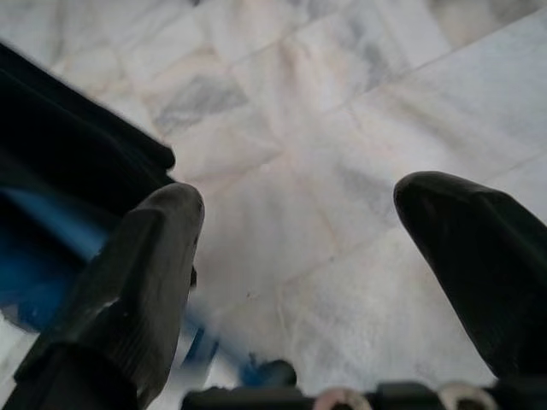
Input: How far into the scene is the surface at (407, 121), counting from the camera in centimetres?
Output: 77.4 cm
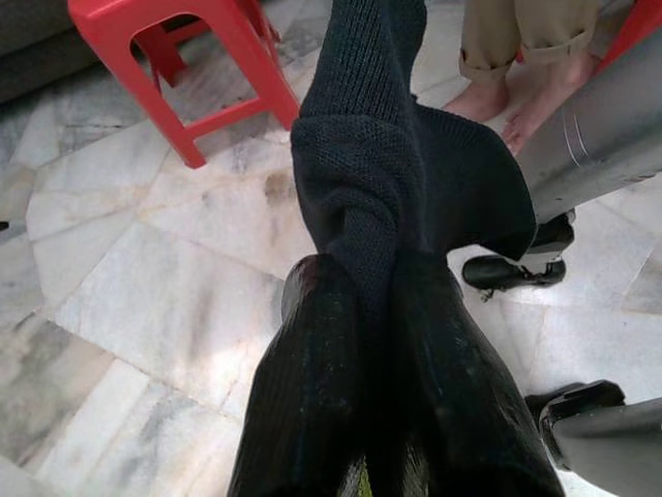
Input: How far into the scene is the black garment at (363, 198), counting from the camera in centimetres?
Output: 8.9 cm
